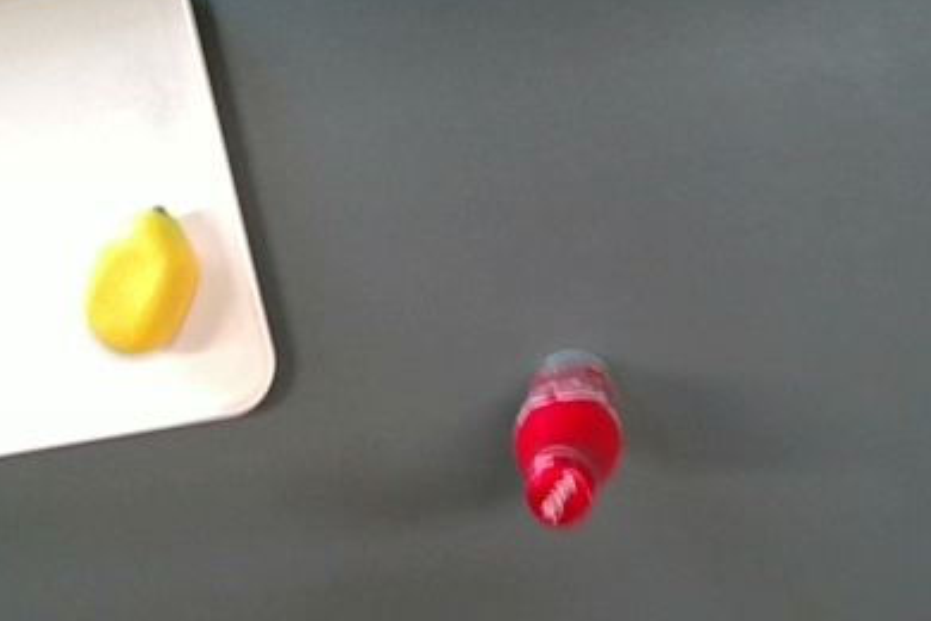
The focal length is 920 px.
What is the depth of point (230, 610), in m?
0.573
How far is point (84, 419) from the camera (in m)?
0.550
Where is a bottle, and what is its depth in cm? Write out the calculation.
Pixel: (566, 421)
Endpoints: (514, 439), (621, 439)
Apparent size = 621 − 514 = 107 px
Actual size ≈ 5.0 cm
Depth = focal length × actual size / apparent size = 920 × 5.0 / 107 = 43.0 cm
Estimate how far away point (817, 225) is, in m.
0.504
